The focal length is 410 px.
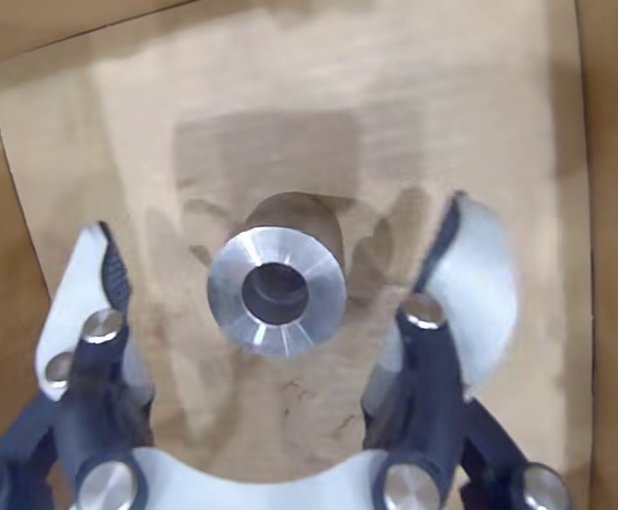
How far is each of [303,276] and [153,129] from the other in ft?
0.28

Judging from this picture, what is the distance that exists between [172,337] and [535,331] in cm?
14.5

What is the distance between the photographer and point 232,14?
0.13 metres

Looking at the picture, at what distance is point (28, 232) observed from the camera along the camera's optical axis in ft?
0.53

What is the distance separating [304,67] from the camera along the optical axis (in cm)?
13.4

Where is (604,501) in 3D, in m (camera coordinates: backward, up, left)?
(-0.170, -0.100, -0.119)

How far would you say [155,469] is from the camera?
0.06 m

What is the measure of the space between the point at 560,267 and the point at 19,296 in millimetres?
208

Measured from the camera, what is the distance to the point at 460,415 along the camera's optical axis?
0.254 ft

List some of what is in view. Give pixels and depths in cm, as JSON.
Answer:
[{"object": "short silver metal cylinder", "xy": [274, 290], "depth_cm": 11.4}]

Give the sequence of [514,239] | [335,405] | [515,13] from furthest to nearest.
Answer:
1. [335,405]
2. [514,239]
3. [515,13]

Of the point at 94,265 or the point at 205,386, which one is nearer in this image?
the point at 94,265

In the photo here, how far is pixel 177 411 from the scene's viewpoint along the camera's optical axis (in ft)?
0.60

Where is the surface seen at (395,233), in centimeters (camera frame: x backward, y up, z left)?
(-15.1, 0.8, -3.0)

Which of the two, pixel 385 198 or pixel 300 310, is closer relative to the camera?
pixel 300 310

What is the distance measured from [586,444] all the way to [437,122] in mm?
145

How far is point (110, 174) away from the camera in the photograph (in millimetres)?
151

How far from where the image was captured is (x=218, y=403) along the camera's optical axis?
18.0 centimetres
